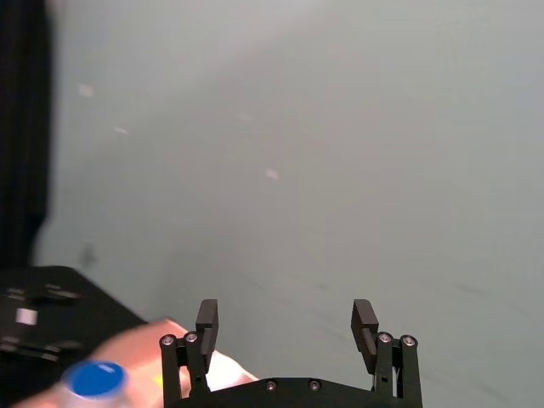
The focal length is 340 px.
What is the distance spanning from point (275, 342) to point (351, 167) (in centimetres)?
29.8

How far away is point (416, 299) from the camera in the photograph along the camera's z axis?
1.369 ft

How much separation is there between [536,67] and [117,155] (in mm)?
762

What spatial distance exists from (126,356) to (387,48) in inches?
20.34

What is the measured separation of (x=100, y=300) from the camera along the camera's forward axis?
0.733 m

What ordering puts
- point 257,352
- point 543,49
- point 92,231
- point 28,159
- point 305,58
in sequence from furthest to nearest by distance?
point 28,159 → point 92,231 → point 257,352 → point 305,58 → point 543,49

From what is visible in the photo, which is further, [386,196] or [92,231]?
[92,231]

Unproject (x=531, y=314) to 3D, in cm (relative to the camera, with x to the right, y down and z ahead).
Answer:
(27.9, 11.7, 35.3)

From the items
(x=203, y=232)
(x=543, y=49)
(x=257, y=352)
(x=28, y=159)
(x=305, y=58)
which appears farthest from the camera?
(x=28, y=159)

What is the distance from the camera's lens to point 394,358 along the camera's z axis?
5.59 inches

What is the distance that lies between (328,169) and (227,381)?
1.016ft

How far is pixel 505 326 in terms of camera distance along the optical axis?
36.5cm

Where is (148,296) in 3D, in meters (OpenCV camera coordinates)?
(-0.256, 0.195, 0.705)

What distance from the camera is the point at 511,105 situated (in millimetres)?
365

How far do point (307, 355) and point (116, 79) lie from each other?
28.50 inches

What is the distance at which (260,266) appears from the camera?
0.551m

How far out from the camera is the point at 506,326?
0.365 metres

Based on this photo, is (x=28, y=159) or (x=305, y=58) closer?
(x=305, y=58)

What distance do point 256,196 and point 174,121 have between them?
0.827 ft

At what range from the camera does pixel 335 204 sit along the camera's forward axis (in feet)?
1.575

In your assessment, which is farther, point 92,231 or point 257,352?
point 92,231

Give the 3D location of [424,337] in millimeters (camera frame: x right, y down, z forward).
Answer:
(192, 164, 411)

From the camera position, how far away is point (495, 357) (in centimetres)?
36.9
